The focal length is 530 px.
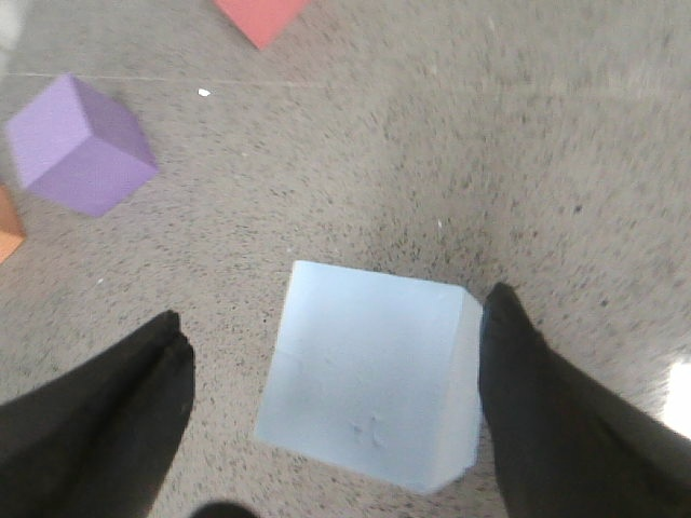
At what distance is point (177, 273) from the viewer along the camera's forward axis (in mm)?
347

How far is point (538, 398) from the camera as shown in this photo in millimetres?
86

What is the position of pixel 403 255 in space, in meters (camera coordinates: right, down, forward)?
(0.031, 0.011, 0.292)

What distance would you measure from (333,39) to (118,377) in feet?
1.02

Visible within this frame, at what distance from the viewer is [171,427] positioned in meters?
0.10

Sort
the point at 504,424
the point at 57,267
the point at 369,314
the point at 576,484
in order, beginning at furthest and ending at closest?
the point at 57,267 → the point at 369,314 → the point at 504,424 → the point at 576,484

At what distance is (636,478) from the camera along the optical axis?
66mm

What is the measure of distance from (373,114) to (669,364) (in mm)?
203

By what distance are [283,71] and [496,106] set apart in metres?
0.15

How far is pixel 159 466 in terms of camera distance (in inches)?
3.63

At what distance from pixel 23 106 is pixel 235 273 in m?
0.28

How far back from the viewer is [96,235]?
0.38 m

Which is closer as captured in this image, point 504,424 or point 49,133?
point 504,424

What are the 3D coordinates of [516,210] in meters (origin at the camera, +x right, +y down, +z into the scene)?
(0.088, -0.013, 0.276)

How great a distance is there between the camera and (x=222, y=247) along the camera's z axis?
33.9 cm

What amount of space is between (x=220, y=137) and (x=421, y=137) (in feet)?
0.47

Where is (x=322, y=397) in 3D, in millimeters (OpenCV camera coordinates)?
(-7, 50, 162)

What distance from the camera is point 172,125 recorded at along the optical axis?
38.7 cm

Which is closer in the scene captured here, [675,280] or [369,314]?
[369,314]

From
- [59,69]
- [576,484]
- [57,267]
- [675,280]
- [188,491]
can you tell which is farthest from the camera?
[59,69]

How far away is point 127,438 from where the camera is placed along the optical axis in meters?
0.08

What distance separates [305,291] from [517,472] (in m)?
0.10

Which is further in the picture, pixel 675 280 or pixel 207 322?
pixel 207 322
